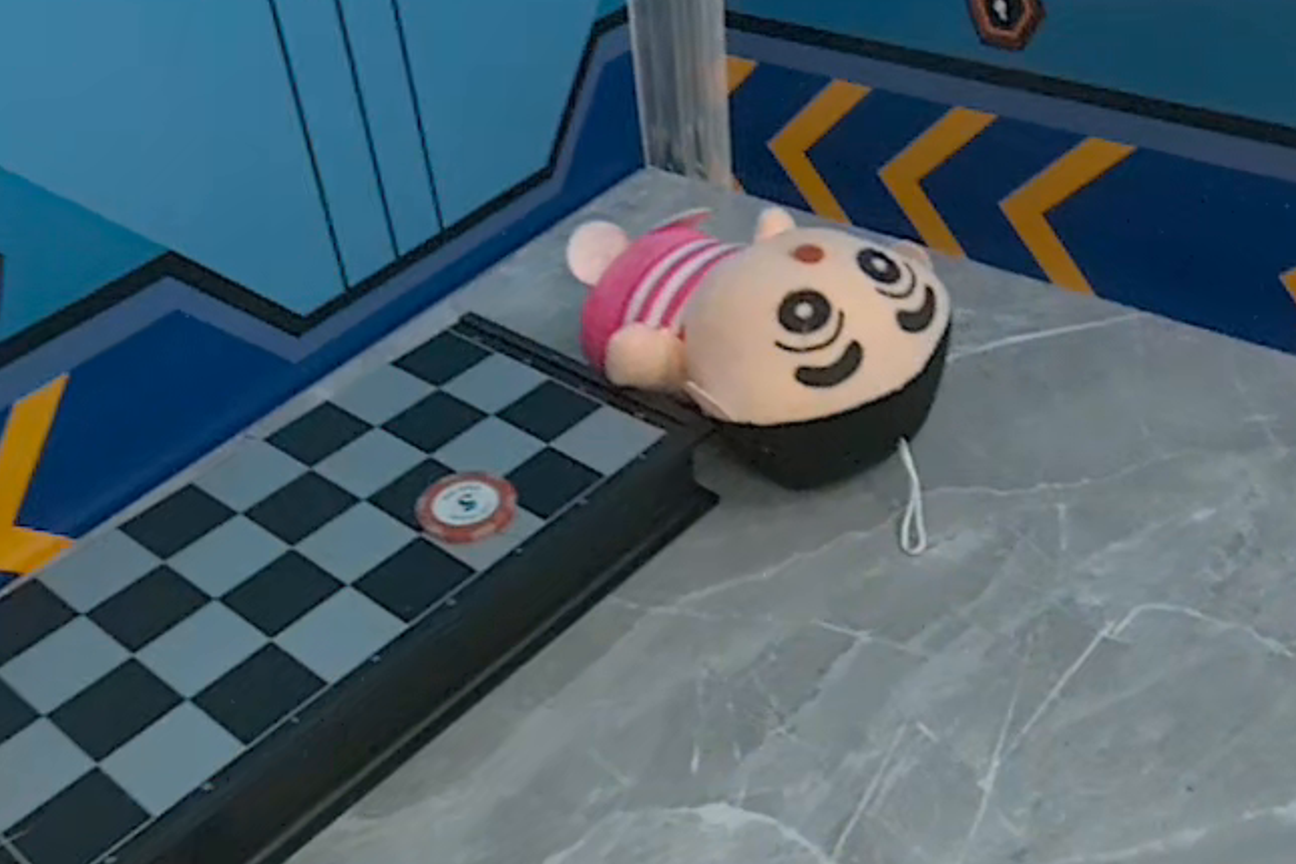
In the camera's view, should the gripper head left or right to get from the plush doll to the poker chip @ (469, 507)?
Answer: Left
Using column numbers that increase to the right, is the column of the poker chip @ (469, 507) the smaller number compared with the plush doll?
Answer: Yes
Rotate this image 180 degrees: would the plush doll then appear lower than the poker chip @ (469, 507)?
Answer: Yes
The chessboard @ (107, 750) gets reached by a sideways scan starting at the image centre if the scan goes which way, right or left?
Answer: Left
